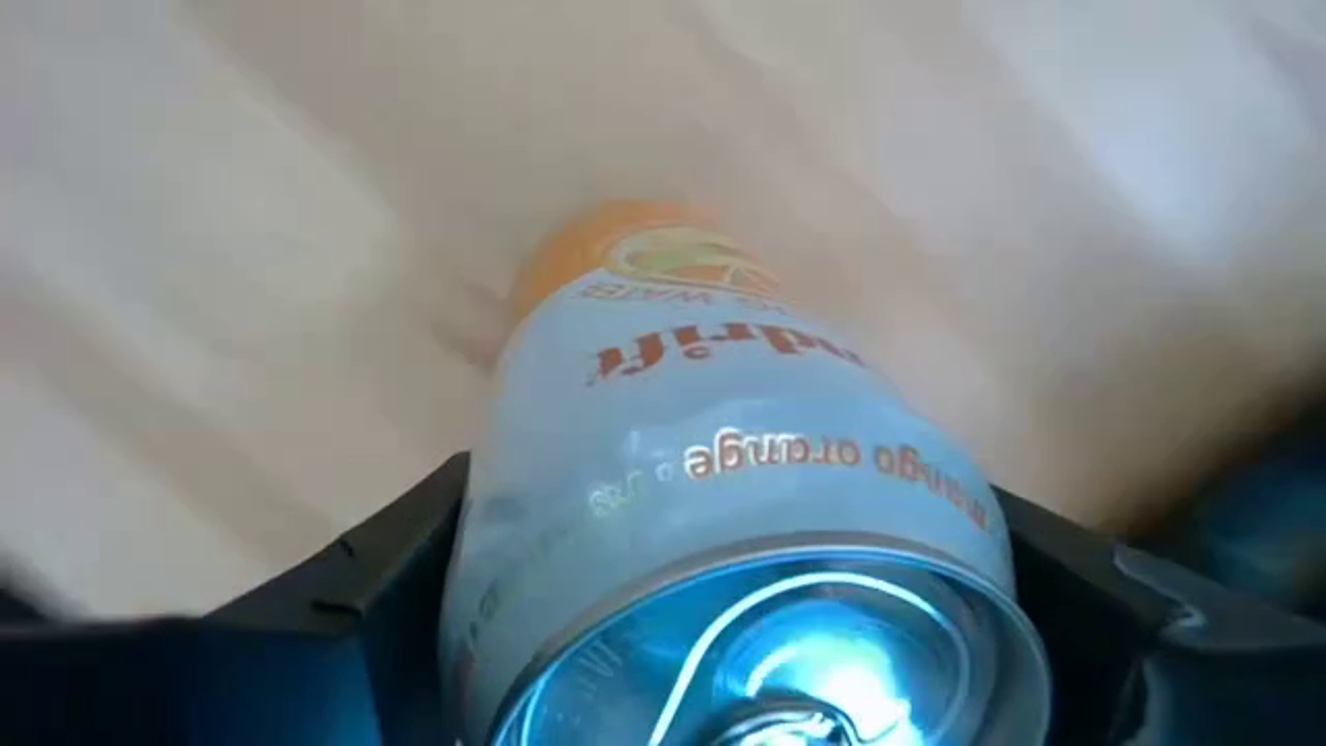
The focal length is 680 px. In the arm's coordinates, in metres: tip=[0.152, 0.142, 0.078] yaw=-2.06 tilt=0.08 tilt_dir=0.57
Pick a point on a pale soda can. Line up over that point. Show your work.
Pale soda can: pixel (726, 477)
Spot straight below the gripper: (727, 488)
Error right in the image: about -0.002 m
Error up in the image: about 0.023 m
Image right, in the arm's axes = (cos(yaw), sin(yaw)) = (cos(-2.06), sin(-2.06)) = (-0.470, -0.883)
Image up, in the arm's axes = (-sin(yaw), cos(yaw)) = (0.883, -0.470)
Move = error right * image right + error up * image up = -0.002 * (-0.470, -0.883) + 0.023 * (0.883, -0.470) = (0.021, -0.009) m
Target = tip + move = (0.152, 0.142) + (0.021, -0.009) = (0.173, 0.133) m
Distance to move = sqrt(0.021^2 + (-0.009)^2) = 0.023 m
Lined up before the move (within 0.02 m)? 0.023 >= 0.02, so no
